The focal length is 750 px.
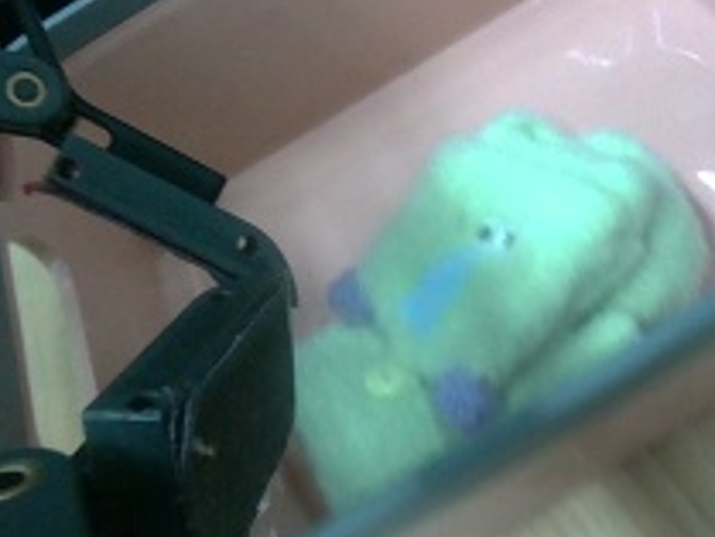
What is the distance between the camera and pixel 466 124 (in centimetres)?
27.3

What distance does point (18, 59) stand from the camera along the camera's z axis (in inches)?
4.38

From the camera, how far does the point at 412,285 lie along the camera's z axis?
0.199 metres

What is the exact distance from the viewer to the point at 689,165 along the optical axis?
229 mm

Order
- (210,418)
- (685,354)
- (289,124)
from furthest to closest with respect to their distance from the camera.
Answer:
(289,124), (685,354), (210,418)

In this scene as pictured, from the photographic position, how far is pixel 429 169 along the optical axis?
0.215m

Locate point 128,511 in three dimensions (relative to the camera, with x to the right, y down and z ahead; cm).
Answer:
(-2.0, 2.2, 7.0)

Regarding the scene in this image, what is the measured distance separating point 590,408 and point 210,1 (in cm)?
19.2

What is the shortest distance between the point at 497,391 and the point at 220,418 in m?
0.114

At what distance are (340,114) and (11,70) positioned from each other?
0.196 meters

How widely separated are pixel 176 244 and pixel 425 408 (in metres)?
0.094

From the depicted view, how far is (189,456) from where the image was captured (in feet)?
0.226

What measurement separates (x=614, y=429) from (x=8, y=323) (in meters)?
0.154

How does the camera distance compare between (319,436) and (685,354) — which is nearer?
(685,354)

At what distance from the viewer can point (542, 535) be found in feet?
0.646

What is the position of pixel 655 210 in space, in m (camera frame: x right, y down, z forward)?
(0.074, -0.015, 0.178)

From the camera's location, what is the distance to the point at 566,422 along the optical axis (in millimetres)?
127

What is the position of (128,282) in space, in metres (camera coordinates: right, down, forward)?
(-0.078, 0.005, 0.272)

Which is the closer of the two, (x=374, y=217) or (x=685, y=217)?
(x=685, y=217)

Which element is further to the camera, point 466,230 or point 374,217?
point 374,217

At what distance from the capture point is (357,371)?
0.197 m

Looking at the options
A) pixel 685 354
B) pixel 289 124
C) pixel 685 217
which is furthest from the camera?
pixel 289 124
